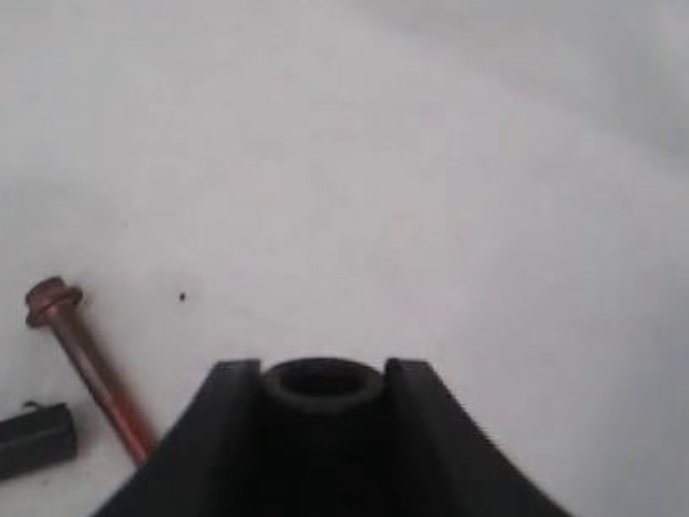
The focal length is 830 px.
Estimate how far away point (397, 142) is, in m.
0.327
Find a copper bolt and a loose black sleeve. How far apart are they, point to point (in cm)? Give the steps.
Copper bolt: at (86, 359), depth: about 26.9 cm
Loose black sleeve: at (17, 443), depth: about 25.3 cm
Difference in the image plane: about 2.7 cm
Depth difference = 26.9 - 25.3 = 1.6 cm
Total distance = sqrt(difference in the image plane^2 + depth difference^2) = sqrt(2.7^2 + 1.6^2) = 3.1 cm
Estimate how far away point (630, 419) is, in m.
0.285
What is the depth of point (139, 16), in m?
0.344
